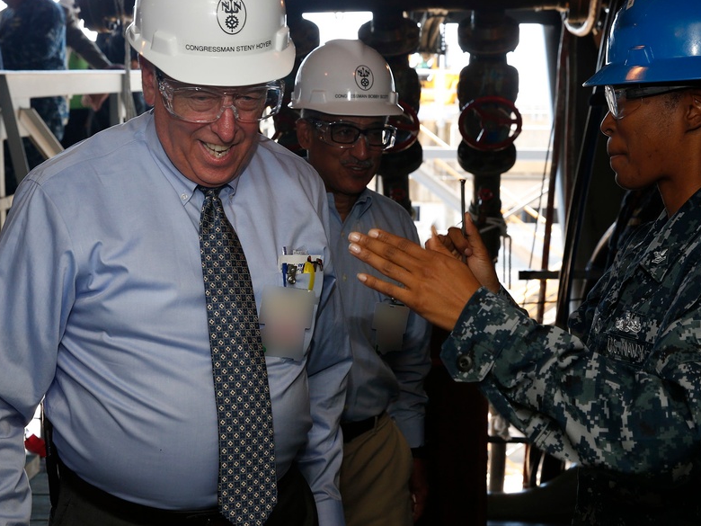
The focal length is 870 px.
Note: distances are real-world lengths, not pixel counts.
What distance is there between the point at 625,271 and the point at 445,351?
0.52 meters

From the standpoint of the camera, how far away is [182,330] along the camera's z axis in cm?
175

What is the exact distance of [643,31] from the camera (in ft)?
5.33

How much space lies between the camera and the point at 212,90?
182 centimetres

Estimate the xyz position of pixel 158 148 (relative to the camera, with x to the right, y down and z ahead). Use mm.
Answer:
(-412, -245, 1876)

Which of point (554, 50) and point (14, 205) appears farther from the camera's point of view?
point (554, 50)

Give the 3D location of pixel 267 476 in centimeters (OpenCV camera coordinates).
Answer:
(-17, 44, 181)

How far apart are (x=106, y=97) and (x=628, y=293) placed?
21.1ft

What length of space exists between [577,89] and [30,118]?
12.7 ft

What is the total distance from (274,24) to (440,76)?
20728mm

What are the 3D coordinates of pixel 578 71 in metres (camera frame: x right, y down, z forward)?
(1.81, -1.52, 6.87)

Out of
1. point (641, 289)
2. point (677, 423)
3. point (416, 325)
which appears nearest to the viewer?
point (677, 423)

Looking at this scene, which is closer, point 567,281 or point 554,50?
point 567,281

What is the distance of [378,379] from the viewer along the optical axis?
264cm

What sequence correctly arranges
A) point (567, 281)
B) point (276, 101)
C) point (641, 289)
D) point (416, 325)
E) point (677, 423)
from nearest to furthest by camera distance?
1. point (677, 423)
2. point (641, 289)
3. point (276, 101)
4. point (416, 325)
5. point (567, 281)

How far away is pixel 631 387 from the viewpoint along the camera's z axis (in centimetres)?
129

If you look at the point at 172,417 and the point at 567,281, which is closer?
the point at 172,417

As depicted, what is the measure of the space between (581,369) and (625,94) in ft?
1.96

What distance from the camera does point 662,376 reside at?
1307mm

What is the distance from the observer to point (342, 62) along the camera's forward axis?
3.07m

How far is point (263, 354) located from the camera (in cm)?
183

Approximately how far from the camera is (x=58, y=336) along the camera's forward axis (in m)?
1.71

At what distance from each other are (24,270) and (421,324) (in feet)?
4.86
